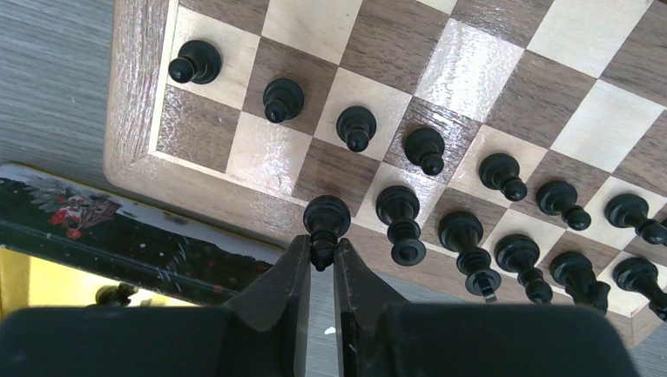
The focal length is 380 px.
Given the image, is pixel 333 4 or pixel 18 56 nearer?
pixel 333 4

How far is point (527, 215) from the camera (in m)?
0.169

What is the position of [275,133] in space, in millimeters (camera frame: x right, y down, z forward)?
(-24, -22, 155)

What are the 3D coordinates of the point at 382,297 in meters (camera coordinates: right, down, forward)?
(0.011, 0.024, 0.084)

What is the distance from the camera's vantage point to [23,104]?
18.0cm

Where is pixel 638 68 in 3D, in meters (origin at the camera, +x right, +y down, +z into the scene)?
(0.111, -0.044, 0.139)

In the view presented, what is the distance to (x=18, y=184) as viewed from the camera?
0.590 feet

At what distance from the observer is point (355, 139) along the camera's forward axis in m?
0.132

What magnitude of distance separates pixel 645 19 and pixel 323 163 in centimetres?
12.5

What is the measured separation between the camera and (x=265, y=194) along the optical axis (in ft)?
0.553

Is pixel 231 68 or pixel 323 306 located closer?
pixel 231 68

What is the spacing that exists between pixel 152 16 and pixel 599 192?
0.633 ft

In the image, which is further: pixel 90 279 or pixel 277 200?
pixel 90 279

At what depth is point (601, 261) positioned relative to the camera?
178 mm

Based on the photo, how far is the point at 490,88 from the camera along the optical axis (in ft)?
0.472

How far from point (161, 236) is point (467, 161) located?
148 mm

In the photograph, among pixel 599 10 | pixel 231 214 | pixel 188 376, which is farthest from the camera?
pixel 231 214

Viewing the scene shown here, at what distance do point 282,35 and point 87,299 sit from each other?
0.208 m

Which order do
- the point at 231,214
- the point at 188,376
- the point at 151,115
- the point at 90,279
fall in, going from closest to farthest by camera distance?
the point at 188,376 → the point at 151,115 → the point at 231,214 → the point at 90,279

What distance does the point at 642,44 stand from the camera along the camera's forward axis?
0.135 m

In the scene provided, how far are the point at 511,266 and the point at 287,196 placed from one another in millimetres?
106

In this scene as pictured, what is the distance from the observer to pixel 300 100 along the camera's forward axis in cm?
14.4

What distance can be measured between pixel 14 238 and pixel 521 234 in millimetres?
221
